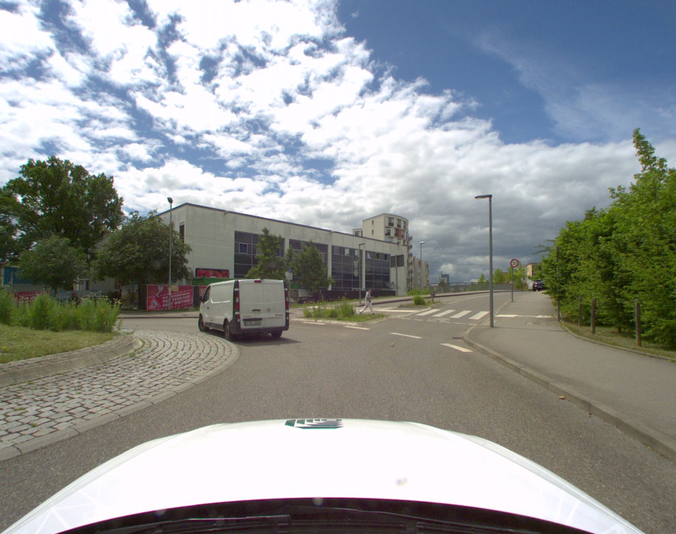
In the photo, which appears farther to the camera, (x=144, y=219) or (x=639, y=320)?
(x=144, y=219)

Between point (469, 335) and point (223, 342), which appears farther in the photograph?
point (469, 335)

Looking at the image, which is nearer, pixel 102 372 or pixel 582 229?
pixel 102 372

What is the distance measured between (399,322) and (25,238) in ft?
129

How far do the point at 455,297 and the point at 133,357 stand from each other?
31.9 meters

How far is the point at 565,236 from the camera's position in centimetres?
1591

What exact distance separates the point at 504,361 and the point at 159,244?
1024 inches

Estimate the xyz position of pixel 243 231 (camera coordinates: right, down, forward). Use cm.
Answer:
(-1083, -397, 3860)

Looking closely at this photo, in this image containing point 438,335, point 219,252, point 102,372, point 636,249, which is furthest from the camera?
point 219,252

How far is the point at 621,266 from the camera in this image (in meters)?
8.69

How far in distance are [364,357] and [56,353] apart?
6292 mm

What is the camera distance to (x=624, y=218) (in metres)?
13.1

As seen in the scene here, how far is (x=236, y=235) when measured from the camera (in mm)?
38176

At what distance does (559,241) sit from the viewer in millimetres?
17234

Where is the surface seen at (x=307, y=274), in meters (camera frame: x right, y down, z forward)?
(-3.50, 0.85, 37.37)

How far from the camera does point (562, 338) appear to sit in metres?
9.95

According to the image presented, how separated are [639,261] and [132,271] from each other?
27435mm

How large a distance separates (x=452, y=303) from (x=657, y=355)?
66.3 feet

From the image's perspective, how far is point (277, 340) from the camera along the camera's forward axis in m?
10.5

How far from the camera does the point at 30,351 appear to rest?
615 centimetres

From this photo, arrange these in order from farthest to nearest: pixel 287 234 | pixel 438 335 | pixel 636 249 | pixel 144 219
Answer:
pixel 287 234
pixel 144 219
pixel 438 335
pixel 636 249

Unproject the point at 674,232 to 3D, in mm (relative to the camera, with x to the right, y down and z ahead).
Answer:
(8182, -787, 9353)

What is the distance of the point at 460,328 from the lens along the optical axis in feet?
46.0
